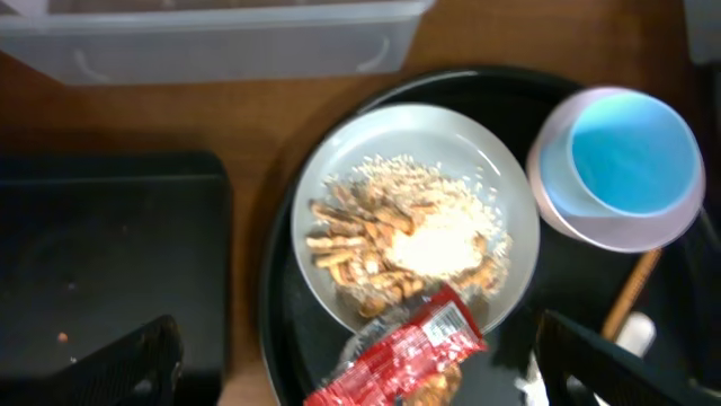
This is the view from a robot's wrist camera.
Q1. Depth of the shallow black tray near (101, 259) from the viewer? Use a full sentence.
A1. The shallow black tray near (101, 259) lies at roughly 28.6 cm from the camera.

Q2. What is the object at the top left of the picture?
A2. It is a clear plastic container.

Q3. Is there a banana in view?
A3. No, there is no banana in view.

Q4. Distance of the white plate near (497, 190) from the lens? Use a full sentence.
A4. Relative to the camera, the white plate near (497, 190) sits at a depth of 29.8 cm.

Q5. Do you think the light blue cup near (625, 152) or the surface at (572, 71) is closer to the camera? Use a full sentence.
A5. Between the light blue cup near (625, 152) and the surface at (572, 71), the lens is nearest to the light blue cup near (625, 152).

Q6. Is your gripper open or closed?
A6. My gripper is open.

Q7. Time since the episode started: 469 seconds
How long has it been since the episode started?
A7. It has been 469 seconds since the episode started.

